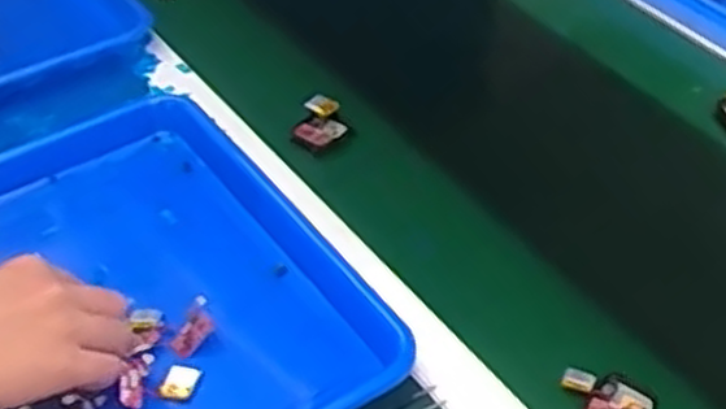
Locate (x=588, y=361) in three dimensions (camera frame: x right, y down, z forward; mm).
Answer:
(142, 99, 594)

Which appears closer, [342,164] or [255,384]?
[255,384]

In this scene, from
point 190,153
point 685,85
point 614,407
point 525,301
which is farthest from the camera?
point 685,85

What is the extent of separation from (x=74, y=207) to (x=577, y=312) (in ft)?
1.177

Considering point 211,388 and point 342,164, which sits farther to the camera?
point 342,164

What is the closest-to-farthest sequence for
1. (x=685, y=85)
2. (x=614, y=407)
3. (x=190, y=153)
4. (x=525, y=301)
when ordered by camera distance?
1. (x=614, y=407)
2. (x=525, y=301)
3. (x=190, y=153)
4. (x=685, y=85)

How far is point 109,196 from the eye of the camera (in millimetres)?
710

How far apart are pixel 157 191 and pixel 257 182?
7.6 centimetres

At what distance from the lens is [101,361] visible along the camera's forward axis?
21.14 inches

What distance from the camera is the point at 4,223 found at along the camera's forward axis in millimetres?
708

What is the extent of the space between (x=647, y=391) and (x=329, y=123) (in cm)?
33.1

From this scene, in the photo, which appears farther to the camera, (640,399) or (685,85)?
(685,85)

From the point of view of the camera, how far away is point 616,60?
875 millimetres

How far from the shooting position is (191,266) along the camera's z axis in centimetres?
65.4

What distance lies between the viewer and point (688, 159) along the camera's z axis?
795mm

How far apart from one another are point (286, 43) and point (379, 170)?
1.581 ft

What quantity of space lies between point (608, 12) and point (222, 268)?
0.479 meters

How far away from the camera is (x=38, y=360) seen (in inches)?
19.72

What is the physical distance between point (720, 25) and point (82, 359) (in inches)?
24.76

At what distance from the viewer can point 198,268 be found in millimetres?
652

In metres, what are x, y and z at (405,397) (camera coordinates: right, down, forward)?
(0.026, 0.115, 0.572)

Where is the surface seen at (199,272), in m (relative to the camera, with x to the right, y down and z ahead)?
(-0.107, 0.045, 0.650)

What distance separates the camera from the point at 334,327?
2.000ft
